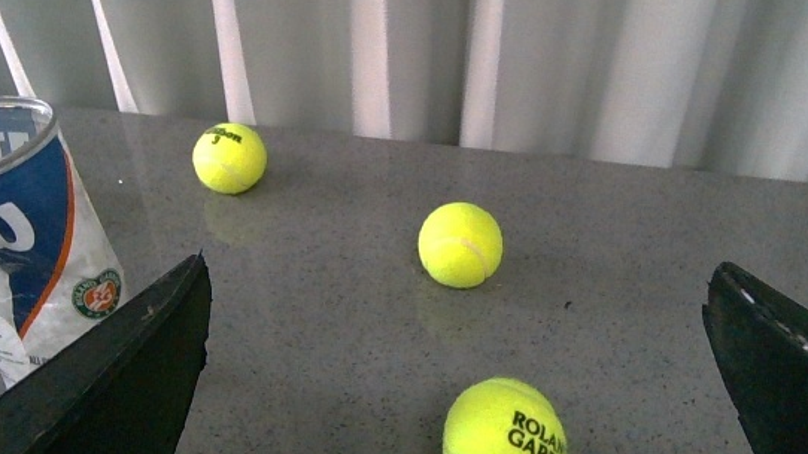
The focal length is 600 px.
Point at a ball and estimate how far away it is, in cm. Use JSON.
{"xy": [504, 436], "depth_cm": 29.9}
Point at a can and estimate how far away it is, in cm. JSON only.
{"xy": [17, 227], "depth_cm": 26.9}
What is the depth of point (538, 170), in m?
0.646
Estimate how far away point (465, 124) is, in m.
0.688
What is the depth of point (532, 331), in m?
0.448
